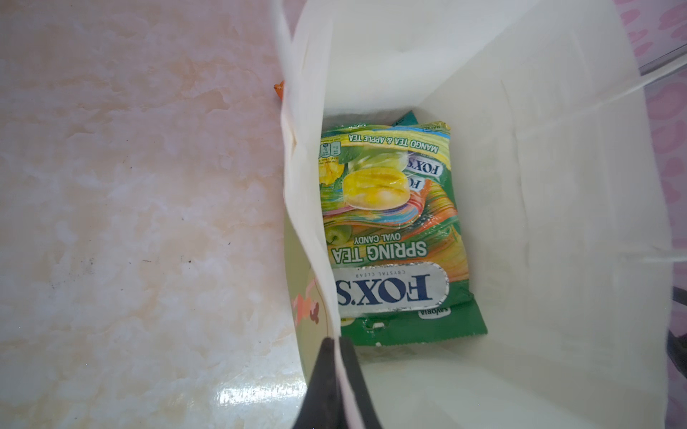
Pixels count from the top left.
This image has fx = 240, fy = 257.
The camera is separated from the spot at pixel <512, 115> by 16.8 centimetres.
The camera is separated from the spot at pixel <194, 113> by 30.2 centimetres.
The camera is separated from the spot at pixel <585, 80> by 12.4 centimetres.
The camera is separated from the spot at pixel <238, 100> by 31.8 centimetres.
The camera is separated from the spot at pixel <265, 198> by 31.0 centimetres.
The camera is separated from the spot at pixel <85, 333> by 24.6 centimetres.
